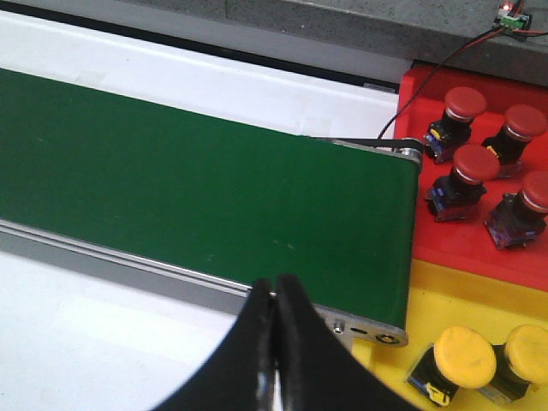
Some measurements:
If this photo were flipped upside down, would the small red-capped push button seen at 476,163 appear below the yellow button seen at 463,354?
yes
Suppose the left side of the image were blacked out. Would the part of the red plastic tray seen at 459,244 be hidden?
no
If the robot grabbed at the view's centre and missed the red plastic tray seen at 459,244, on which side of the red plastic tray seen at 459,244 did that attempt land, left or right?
left
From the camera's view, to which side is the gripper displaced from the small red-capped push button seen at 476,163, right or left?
left
